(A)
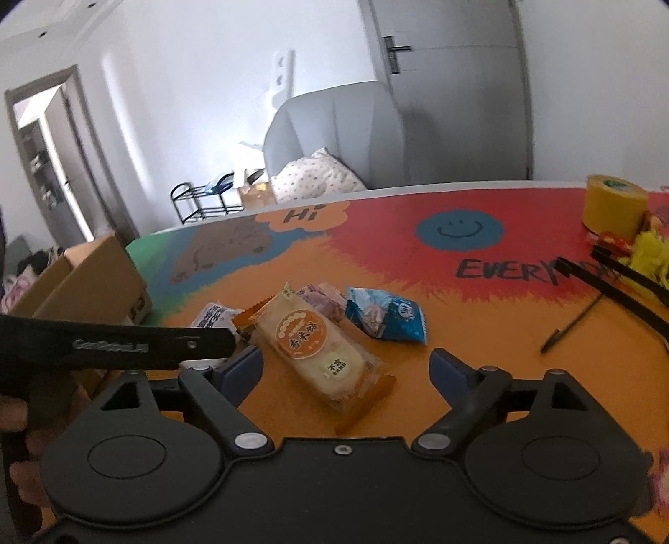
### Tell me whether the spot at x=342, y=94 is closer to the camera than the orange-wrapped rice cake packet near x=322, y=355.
no

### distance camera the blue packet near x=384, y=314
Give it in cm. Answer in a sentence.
I'd estimate 19.9 cm.

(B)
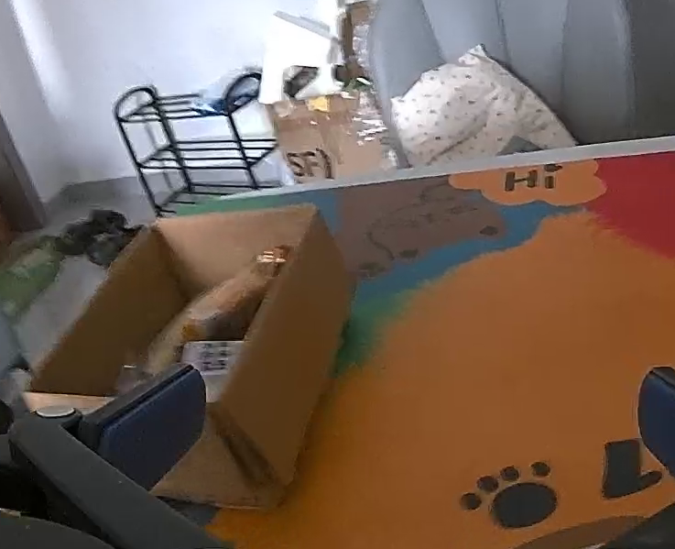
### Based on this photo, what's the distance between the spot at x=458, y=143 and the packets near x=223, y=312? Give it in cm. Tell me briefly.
Somewhere around 74.5 cm.

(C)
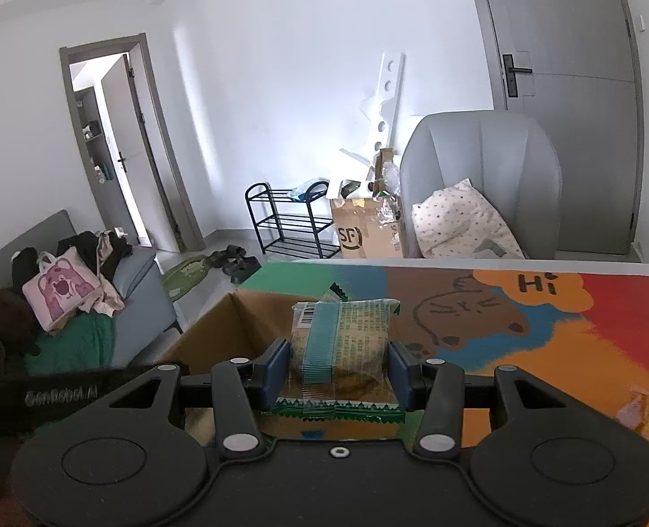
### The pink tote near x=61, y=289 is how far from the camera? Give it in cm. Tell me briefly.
124.2 cm.

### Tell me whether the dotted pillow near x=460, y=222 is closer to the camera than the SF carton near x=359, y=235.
yes

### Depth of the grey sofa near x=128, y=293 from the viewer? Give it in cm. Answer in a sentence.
I'd estimate 138.7 cm.

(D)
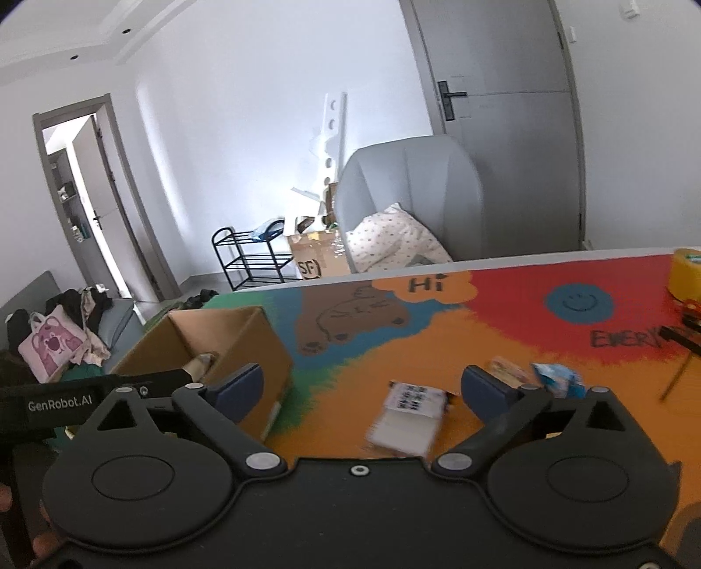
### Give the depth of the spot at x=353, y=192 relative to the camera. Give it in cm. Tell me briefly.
102.1 cm, roughly.

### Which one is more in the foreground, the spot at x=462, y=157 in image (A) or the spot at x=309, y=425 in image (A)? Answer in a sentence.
The spot at x=309, y=425 in image (A) sits closer.

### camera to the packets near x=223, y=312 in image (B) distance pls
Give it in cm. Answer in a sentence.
It's about 48.7 cm away.

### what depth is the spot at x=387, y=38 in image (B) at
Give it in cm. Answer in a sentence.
That's 116.7 cm.

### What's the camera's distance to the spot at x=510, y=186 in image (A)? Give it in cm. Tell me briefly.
38.0 cm from the camera.

